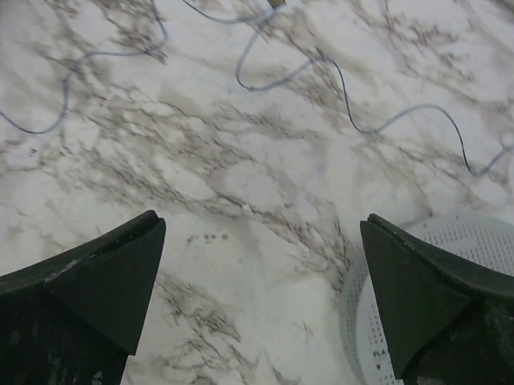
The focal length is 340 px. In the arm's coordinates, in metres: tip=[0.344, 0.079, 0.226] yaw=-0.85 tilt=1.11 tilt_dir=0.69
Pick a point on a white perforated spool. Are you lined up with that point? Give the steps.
White perforated spool: at (482, 240)
Going straight down, the gripper lands at: (258, 246)
Error right in the picture ≈ 0.196 m
Error up in the picture ≈ -0.002 m
Picture right, in the arm's axes = (cos(yaw), sin(yaw)) = (cos(-0.85), sin(-0.85)) = (0.660, -0.751)
Picture up, in the arm's axes = (-sin(yaw), cos(yaw)) = (0.751, 0.660)
Move = error right * picture right + error up * picture up = 0.196 * (0.660, -0.751) + (-0.002) * (0.751, 0.660) = (0.128, -0.149) m
Goal = tip + move = (0.344, 0.079) + (0.128, -0.149) = (0.472, -0.070) m
Distance to move = sqrt(0.128^2 + (-0.149)^2) = 0.196 m
Lined up (within 0.02 m)? 0.196 >= 0.02, so no
